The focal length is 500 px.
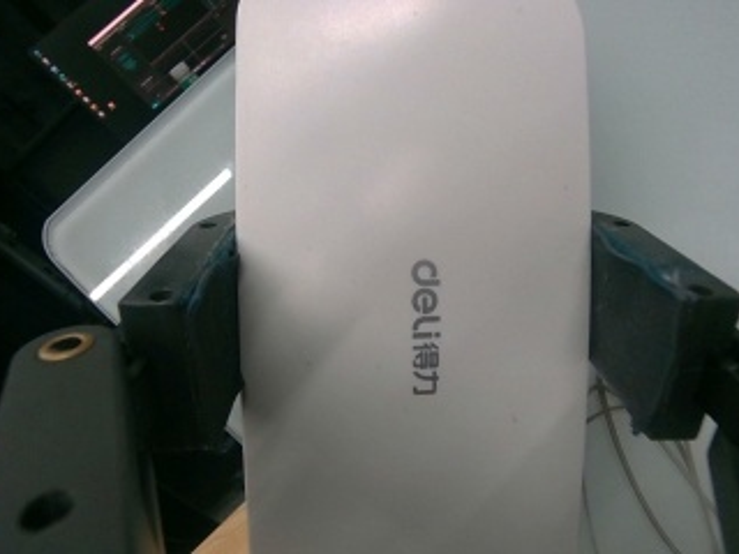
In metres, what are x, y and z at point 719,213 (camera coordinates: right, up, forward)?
(0.246, 0.045, 0.342)

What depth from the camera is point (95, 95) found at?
124.2cm

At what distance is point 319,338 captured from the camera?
94 millimetres

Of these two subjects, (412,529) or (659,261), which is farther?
(412,529)

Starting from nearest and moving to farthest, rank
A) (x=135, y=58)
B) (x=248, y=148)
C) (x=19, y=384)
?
(x=19, y=384) → (x=248, y=148) → (x=135, y=58)

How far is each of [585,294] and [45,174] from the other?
5.713ft

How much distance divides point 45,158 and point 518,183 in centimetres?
172.3

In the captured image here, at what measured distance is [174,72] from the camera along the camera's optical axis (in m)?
1.28

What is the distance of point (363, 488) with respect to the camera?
9.8 cm

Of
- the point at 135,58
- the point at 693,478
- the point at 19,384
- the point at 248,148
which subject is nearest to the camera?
the point at 19,384

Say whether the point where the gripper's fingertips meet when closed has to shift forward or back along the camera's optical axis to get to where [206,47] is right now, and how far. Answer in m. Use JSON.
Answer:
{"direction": "forward", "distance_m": 1.188}

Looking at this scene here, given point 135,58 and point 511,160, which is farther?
point 135,58

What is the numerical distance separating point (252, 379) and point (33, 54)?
4.688 feet

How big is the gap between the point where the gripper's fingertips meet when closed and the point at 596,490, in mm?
233

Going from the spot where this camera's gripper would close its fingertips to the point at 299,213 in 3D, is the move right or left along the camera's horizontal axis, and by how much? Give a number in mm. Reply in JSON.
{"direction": "left", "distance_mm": 21}

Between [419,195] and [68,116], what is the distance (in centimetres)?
167.5

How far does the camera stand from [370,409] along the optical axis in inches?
3.77

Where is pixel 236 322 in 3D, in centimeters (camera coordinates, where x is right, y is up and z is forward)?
(-2.4, -0.8, 9.3)

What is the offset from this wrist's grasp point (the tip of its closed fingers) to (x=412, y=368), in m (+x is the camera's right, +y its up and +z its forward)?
(0.000, -0.022, -0.012)

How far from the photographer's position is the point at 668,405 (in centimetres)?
7.4

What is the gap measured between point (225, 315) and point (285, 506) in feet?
0.13

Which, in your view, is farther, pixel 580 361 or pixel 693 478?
pixel 693 478

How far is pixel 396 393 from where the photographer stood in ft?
0.31

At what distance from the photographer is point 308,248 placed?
93mm

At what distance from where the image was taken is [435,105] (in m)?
0.10

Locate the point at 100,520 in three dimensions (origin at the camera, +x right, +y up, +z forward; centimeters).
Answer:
(-2.5, -2.3, 4.7)
